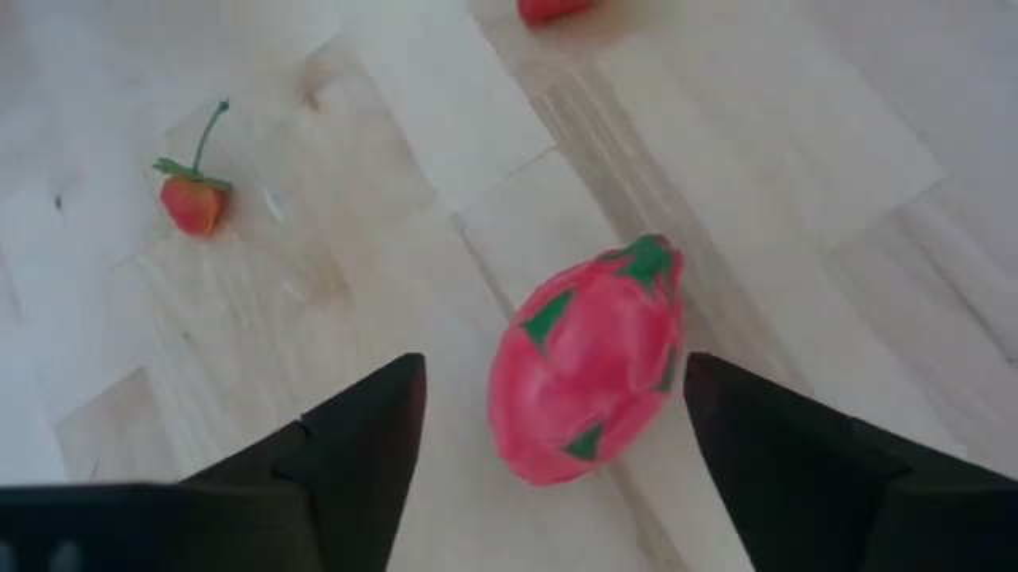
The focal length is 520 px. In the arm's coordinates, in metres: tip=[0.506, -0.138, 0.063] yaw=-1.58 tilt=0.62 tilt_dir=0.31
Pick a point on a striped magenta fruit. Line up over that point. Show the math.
Striped magenta fruit: pixel (592, 340)
Spot straight below the gripper: (569, 384)
Error right in the picture ≈ 0.006 m
Error up in the picture ≈ 0.011 m
Picture right, in the arm's axes = (cos(yaw), sin(yaw)) = (cos(-1.58), sin(-1.58)) = (-0.009, -1.000)
Picture up, in the arm's axes = (-sin(yaw), cos(yaw)) = (1.000, -0.009)
Move = error right * picture right + error up * picture up = 0.006 * (-0.009, -1.000) + 0.011 * (1.000, -0.009) = (0.011, -0.006) m
Target = tip + move = (0.506, -0.138) + (0.011, -0.006) = (0.517, -0.144) m
Length of the move = sqrt(0.011^2 + (-0.006)^2) = 0.013 m
Lined up to begin with (within 0.02 m)? 0.013 < 0.02, so yes
